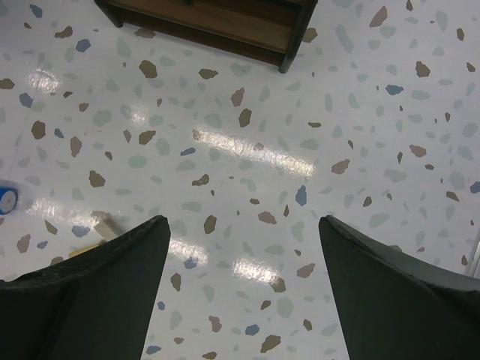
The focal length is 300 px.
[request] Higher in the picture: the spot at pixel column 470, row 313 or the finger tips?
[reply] The finger tips.
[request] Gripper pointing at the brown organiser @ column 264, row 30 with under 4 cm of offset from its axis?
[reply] Yes.
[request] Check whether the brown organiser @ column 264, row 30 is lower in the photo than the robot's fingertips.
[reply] No.
